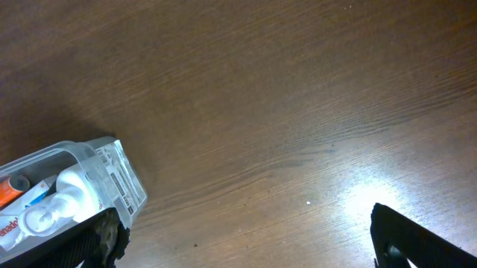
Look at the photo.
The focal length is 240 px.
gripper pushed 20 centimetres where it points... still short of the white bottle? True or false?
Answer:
false
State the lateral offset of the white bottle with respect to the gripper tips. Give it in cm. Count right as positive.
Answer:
-16.7
